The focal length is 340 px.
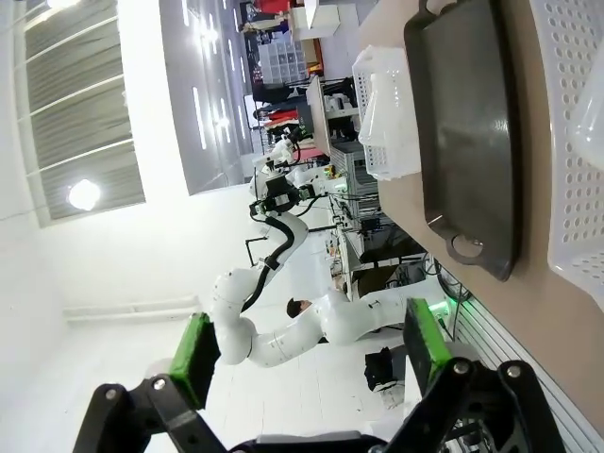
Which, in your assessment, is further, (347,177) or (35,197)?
(35,197)

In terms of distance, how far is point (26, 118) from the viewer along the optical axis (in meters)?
3.623

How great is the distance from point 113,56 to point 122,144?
4.120 ft

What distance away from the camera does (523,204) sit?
1.154 ft

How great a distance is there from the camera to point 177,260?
4.442 meters

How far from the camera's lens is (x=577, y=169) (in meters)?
0.199

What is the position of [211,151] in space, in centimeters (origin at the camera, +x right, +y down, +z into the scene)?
(-137.0, -121.6, 489.6)

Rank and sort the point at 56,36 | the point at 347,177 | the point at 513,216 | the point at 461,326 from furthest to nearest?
the point at 56,36 → the point at 347,177 → the point at 461,326 → the point at 513,216

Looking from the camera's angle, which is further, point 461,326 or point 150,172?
point 150,172

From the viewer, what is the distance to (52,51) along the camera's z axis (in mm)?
3451

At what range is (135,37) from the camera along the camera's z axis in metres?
3.586

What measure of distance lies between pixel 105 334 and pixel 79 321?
68.7cm

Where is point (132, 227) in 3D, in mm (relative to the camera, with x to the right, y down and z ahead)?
(-2315, -65, 4239)

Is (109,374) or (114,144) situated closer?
(109,374)

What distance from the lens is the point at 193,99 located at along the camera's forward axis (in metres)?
4.395

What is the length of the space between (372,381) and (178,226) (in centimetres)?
305.7

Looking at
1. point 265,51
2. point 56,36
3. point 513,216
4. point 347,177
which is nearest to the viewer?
point 513,216

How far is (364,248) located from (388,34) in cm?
246.3

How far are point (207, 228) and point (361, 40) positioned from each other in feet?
12.455

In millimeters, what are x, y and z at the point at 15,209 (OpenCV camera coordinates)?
(-3985, -314, 3512)

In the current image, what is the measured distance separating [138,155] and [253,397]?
10.747 feet

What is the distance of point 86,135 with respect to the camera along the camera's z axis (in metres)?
3.882

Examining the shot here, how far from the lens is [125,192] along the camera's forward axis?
13.734 ft
